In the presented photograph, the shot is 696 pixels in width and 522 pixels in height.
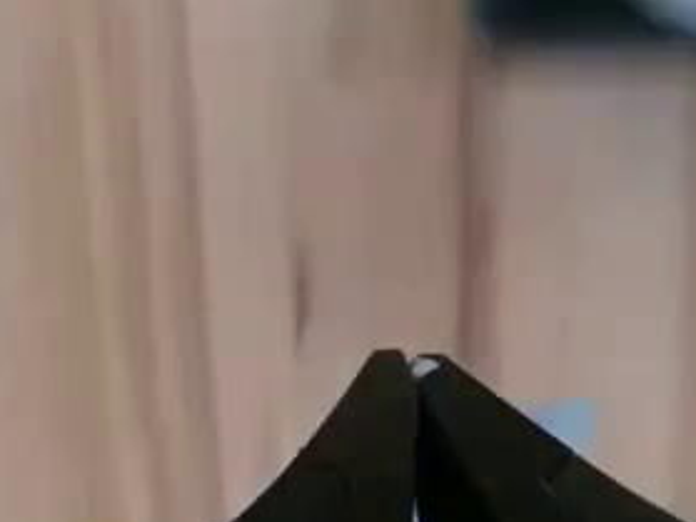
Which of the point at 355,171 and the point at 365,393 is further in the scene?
the point at 355,171

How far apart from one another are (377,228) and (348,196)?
1.0 centimetres

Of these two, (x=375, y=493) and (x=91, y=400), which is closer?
(x=375, y=493)

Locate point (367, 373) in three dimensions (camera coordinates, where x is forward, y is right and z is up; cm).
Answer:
(9.9, 0.2, -1.4)

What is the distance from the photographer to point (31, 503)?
0.201 metres

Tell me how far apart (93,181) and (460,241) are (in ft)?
0.283

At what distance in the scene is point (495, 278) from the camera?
0.193 meters

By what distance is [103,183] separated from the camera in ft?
0.610

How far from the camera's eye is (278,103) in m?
0.184

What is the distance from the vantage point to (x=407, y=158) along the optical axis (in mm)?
187

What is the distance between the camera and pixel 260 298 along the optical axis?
193 millimetres

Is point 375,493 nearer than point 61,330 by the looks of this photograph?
Yes

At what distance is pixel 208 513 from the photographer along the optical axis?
0.666 feet

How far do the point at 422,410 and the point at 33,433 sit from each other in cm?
14.1

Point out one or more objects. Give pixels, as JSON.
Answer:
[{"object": "blue-print packet", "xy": [557, 425]}]

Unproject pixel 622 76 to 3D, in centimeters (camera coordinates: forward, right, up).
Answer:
(18.4, 6.3, 4.2)

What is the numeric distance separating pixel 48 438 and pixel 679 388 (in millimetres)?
156

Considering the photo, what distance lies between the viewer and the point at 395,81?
7.21 inches
